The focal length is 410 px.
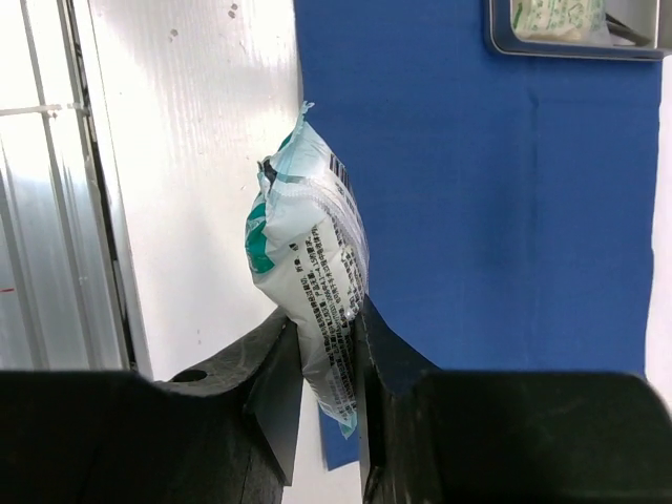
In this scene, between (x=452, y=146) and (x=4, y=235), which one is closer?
(x=4, y=235)

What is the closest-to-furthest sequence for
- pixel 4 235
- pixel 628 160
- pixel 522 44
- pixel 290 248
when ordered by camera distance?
pixel 290 248, pixel 4 235, pixel 522 44, pixel 628 160

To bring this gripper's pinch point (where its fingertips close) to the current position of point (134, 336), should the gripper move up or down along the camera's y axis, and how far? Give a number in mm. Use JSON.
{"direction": "down", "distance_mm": 39}

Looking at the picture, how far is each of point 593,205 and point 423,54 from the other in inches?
8.57

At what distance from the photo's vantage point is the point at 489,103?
1.101 feet

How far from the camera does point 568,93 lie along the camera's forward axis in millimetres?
361

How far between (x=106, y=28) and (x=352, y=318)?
24.7 cm

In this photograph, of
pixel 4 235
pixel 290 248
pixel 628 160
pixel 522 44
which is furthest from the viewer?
pixel 628 160

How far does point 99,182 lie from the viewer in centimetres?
25.4

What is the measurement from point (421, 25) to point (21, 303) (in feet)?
1.08

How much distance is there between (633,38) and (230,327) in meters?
0.43

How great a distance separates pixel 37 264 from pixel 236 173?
0.434 ft

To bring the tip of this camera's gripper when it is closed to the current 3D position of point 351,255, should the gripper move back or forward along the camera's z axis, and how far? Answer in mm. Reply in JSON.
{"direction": "back", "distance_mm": 36}

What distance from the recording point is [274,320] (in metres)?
0.11

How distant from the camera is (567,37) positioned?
0.32m

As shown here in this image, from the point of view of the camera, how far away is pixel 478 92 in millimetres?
331

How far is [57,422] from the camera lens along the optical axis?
0.03 m

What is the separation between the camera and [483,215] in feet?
1.14

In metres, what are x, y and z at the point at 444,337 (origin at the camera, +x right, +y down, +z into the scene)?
(0.084, 0.074, 0.347)

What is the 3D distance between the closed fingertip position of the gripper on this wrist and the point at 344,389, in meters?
0.03

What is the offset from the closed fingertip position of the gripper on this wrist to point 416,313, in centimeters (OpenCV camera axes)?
(6.4, 3.3, 18.6)

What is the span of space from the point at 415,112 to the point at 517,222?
13.3 cm

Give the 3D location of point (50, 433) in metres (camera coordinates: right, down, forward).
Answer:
(-0.022, 0.014, 0.031)

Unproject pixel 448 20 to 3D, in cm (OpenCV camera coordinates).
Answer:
(8.1, -17.7, 31.5)

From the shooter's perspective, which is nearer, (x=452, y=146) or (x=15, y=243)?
(x=15, y=243)

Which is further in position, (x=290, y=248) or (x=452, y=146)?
(x=452, y=146)

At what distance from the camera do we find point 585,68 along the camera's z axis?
1.194 ft
